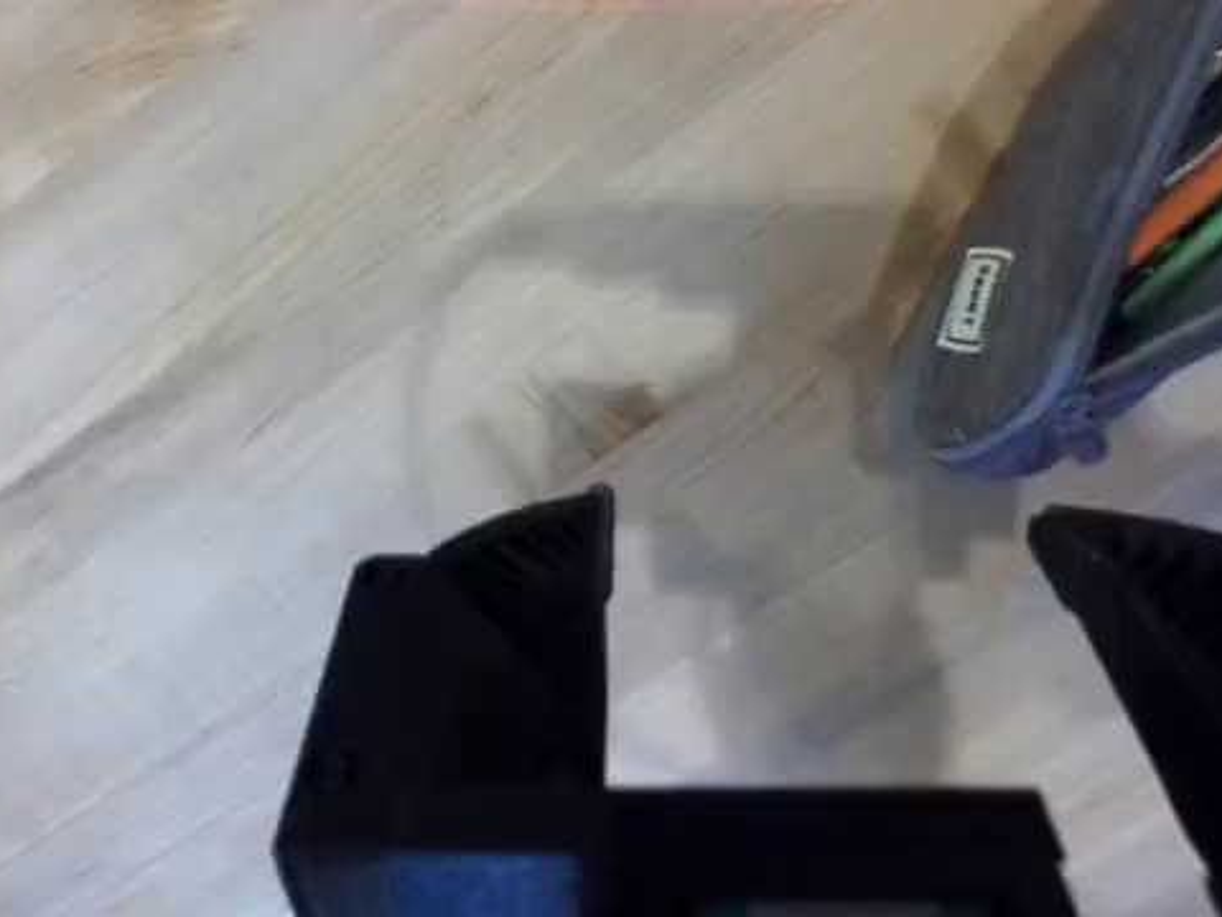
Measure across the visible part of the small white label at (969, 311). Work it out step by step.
Physical span ≈ 3.9 cm
Edge pixels: (955, 353), (991, 247)
Span in the image = √((991 − 955)² + (353 − 247)²) = 112 px
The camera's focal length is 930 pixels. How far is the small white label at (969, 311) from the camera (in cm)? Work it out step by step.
Distance from the camera = focal length × physical span / span in the image = 930 × 3.9 / 112 = 32.4 cm
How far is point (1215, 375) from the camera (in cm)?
37.0
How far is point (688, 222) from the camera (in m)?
0.375
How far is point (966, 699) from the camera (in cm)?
39.3
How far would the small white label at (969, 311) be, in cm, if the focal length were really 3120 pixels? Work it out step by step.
Distance from the camera = focal length × physical span / span in the image = 3120 × 3.9 / 112 = 108.6 cm
